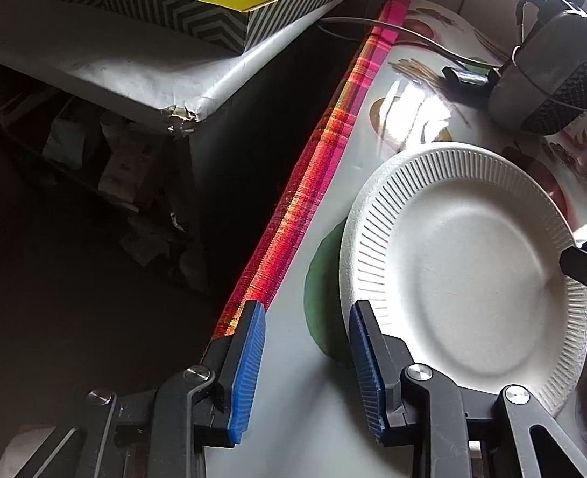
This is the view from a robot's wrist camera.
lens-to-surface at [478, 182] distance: 17.8 centimetres
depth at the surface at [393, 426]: 6.4 centimetres
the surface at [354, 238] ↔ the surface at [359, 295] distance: 2.5 centimetres
